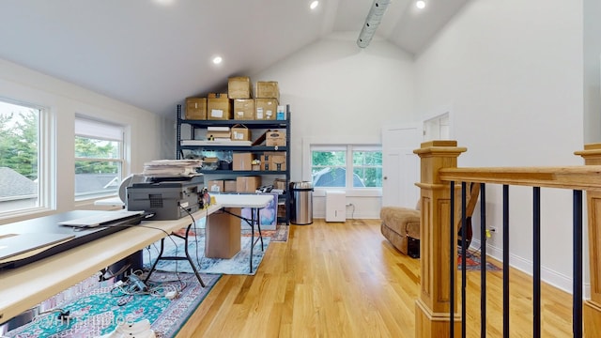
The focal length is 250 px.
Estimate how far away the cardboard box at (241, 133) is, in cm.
446.9
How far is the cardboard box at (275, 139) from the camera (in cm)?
452.3
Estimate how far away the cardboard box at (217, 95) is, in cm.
453.1
